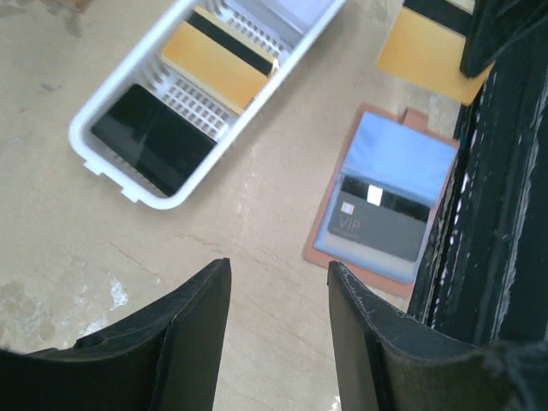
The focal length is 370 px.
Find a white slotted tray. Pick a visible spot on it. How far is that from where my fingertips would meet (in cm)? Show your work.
Where the fingertips would meet: at (277, 269), depth: about 14.8 cm
White slotted tray: at (141, 68), depth: about 30.2 cm
Ahead = object depth - fingertip depth = 30.2 - 14.8 = 15.4 cm
Right of the fingertips: about -12.1 cm
Down from the fingertips: about -14.0 cm
Straight-line distance = sqrt(ahead^2 + right^2 + down^2) = sqrt(15.4^2 + (-12.1)^2 + (-14.0)^2) = 24.1 cm
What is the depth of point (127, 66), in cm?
29.0
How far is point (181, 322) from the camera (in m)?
0.08
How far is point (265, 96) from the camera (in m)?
0.30
